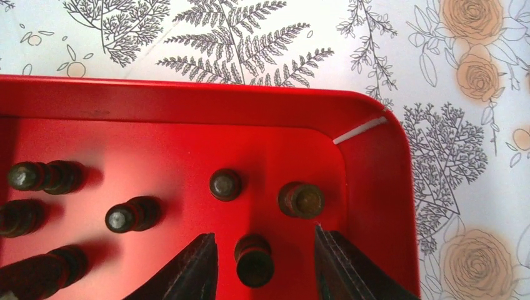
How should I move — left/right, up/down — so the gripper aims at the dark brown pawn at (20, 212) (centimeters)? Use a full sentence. The lateral and vertical move bringing the gripper in line with the dark brown pawn at (20, 212) is 10.5 cm to the left and 0.1 cm up.
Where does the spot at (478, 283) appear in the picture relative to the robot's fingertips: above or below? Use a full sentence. In the picture, the spot at (478, 283) is below the robot's fingertips.
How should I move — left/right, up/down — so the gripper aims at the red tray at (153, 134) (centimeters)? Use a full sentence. The lateral and vertical move bringing the gripper in line with the red tray is 5.8 cm to the left and 2.4 cm up.
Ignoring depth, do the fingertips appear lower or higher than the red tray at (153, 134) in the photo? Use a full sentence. In the photo, the fingertips appear lower than the red tray at (153, 134).
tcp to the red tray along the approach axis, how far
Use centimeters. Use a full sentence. The approach depth from the fingertips to the red tray is about 4.8 cm.
